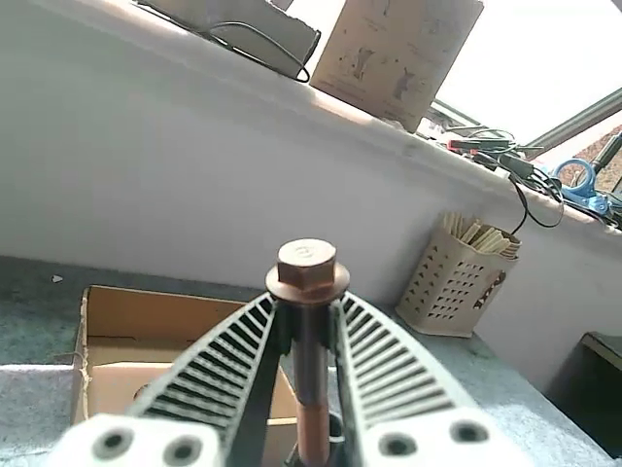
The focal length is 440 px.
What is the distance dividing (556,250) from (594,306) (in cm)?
29.2

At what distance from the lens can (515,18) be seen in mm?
990

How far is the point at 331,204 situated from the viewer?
579 millimetres

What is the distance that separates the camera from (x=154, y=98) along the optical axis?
0.422 meters

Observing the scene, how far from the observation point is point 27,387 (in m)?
0.314

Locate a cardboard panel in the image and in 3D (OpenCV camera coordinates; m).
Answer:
(397, 53), at (0.107, -0.223, 0.545)

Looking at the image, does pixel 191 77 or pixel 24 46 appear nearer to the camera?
pixel 24 46

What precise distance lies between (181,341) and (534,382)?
3.117ft

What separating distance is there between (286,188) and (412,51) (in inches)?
9.23

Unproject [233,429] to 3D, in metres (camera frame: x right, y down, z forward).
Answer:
(-0.014, 0.035, 0.078)

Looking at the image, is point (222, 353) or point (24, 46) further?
point (24, 46)

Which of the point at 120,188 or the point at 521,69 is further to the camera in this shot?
the point at 521,69

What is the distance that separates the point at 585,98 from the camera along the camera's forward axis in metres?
1.152

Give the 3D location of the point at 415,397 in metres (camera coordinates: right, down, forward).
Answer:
(0.019, 0.030, 0.081)

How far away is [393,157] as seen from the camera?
1.903ft

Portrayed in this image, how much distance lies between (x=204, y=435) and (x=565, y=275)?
96.6cm

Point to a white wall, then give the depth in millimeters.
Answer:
(146,176), 458 millimeters

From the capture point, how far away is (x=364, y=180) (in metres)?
0.581

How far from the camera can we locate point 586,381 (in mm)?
1137
